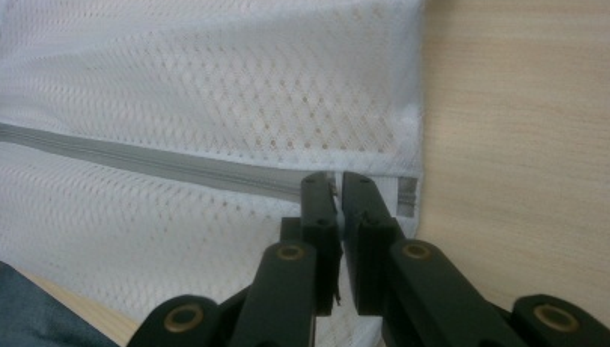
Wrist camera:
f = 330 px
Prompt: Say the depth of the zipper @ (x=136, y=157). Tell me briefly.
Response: 8.3 inches.

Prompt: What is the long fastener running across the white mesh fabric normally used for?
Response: Opening and closing the item

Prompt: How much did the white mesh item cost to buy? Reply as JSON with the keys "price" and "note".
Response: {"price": null, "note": "The price can't be told from the photo."}

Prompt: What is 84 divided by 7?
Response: It's 12

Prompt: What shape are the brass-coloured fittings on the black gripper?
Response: The brass-coloured fittings are round, like rings.

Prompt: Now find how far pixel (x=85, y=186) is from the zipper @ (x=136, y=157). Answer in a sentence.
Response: My estimate is 1.9 inches.

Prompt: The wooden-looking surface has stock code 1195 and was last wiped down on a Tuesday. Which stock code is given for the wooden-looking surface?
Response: The stock code given for the wooden-looking surface is 1195.

